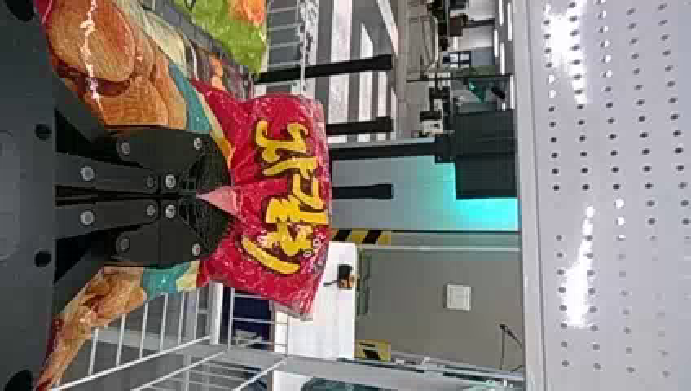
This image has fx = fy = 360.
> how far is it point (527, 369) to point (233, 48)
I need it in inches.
17.7
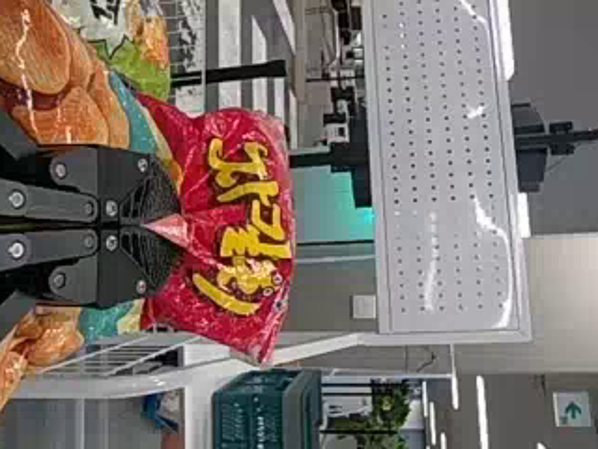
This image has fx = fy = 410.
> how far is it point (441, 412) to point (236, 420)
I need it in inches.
87.5
